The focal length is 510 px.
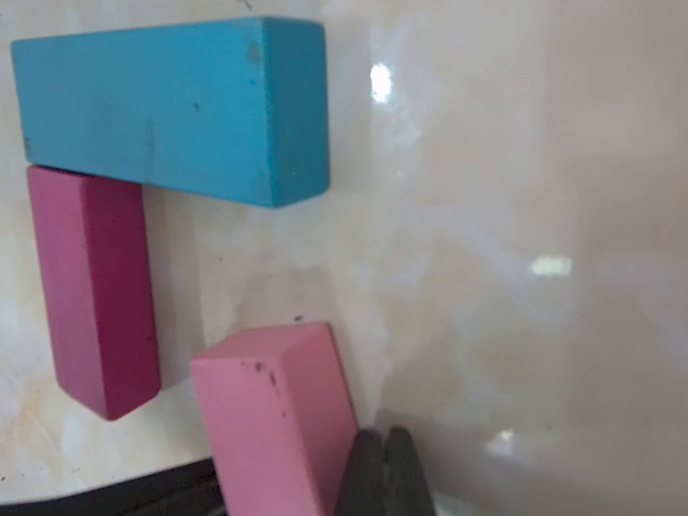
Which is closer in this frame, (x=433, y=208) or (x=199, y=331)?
(x=433, y=208)

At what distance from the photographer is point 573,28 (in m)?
0.062

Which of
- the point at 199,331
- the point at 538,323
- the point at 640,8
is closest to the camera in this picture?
the point at 640,8

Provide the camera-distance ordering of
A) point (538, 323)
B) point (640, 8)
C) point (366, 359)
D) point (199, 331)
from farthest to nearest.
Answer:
point (199, 331)
point (366, 359)
point (538, 323)
point (640, 8)

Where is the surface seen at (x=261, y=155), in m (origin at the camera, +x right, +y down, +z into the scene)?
(-0.013, -0.016, 0.083)

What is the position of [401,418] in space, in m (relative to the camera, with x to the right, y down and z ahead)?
(0.011, 0.027, 0.099)

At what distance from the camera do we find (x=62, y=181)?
0.127 meters

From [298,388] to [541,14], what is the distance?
0.068m

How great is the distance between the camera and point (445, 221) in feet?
0.269

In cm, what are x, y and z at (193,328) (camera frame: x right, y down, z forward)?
(-3.6, 1.5, 13.4)

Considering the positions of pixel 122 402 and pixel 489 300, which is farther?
pixel 122 402

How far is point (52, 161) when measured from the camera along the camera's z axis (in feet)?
0.420

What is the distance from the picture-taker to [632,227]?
2.57 inches

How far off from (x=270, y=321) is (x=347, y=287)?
0.024 meters

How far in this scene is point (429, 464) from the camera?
3.88 inches

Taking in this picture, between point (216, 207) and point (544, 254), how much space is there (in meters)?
0.073

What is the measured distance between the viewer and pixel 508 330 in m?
0.081

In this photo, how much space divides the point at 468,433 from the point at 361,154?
0.048 m

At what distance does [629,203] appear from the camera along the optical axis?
6.4 centimetres

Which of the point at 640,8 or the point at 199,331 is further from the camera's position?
the point at 199,331

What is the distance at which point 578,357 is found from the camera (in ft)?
0.246

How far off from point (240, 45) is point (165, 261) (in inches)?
2.73
